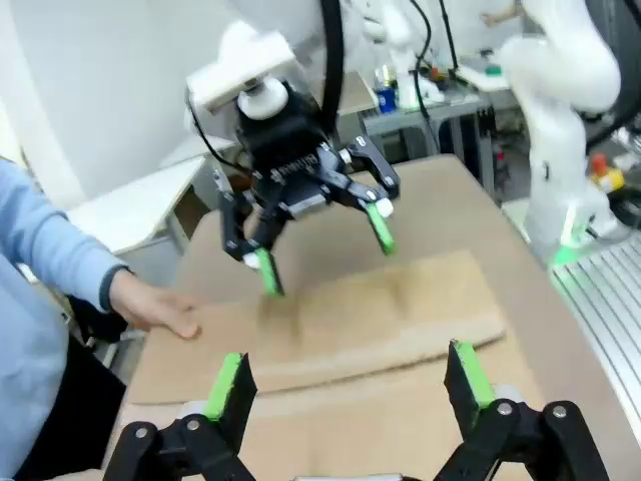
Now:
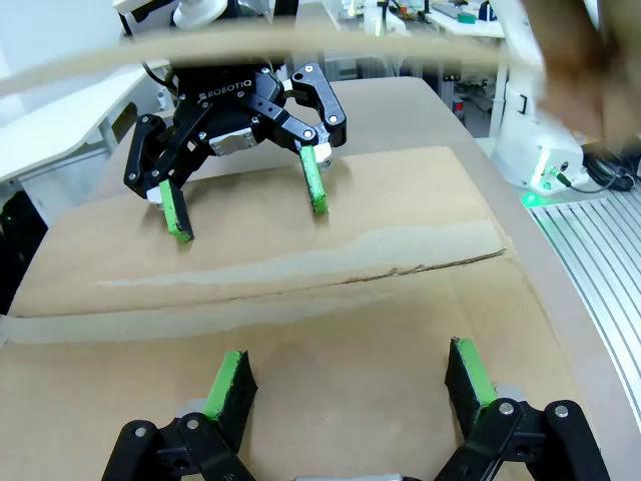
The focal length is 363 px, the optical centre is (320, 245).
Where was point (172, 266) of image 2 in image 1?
[265, 361]
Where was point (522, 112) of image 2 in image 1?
[546, 178]
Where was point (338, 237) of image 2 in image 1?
[385, 335]
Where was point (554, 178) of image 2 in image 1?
[583, 232]
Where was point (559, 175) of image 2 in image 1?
[587, 229]
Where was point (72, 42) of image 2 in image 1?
[126, 129]
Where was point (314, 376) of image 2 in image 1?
[371, 434]
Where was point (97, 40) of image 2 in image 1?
[149, 126]
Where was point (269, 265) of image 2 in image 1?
[337, 358]
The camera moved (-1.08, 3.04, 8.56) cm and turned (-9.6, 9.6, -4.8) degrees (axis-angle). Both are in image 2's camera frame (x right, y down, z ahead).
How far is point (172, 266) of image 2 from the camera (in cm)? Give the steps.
Same point in image 1: (265, 361)
Lens distortion: too large to triangulate
Depth by eye ≈ 21.7 cm
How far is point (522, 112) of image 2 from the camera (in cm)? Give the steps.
Same point in image 1: (546, 178)
Lens distortion: too large to triangulate
Depth by eye ≈ 51.2 cm
